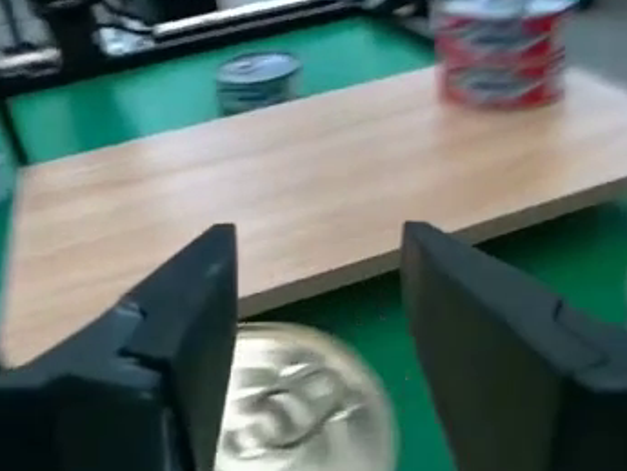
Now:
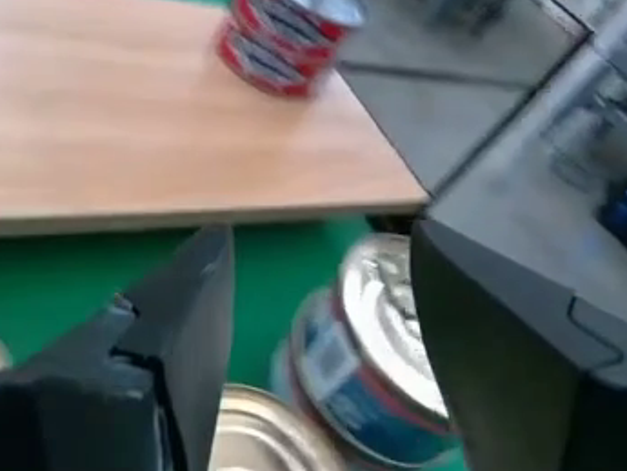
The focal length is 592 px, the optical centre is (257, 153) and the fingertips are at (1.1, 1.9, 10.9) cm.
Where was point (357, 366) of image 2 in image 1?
out of view
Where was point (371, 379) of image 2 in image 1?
out of view
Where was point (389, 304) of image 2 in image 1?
out of view
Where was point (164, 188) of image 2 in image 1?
[441, 213]
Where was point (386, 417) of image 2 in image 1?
out of view
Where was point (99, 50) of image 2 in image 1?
[341, 134]
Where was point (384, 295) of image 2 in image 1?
out of view
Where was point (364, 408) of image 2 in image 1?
out of view
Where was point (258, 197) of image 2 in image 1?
[539, 194]
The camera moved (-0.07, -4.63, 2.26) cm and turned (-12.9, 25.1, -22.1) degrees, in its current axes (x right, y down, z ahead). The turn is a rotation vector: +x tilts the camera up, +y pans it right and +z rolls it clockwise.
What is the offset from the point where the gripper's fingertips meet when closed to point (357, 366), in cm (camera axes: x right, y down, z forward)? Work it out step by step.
In image 1: out of view, so can't triangulate
Estimated depth: about 21.8 cm
Right of the camera = (x - centre x) * depth / focal length = (357 - 257) * 21.8 / 592 = 3.7 cm
Down from the camera = (y - centre y) * depth / focal length = (366 - 153) * 21.8 / 592 = 7.8 cm
Offset = (right, down, depth) - fingertips = (3.7, 7.8, 21.8) - (1.1, 1.9, 10.9) = (2.6, 5.9, 10.9) cm
Between the fingers? no
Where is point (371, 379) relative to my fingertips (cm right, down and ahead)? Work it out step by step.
In image 1: out of view, so can't triangulate
Estimated depth: about 21.3 cm
Right of the camera = (x - centre x) * depth / focal length = (371 - 257) * 21.3 / 592 = 4.1 cm
Down from the camera = (y - centre y) * depth / focal length = (379 - 153) * 21.3 / 592 = 8.1 cm
Offset = (right, down, depth) - fingertips = (4.1, 8.1, 21.3) - (1.1, 1.9, 10.9) = (3.0, 6.2, 10.4) cm
Between the fingers? no
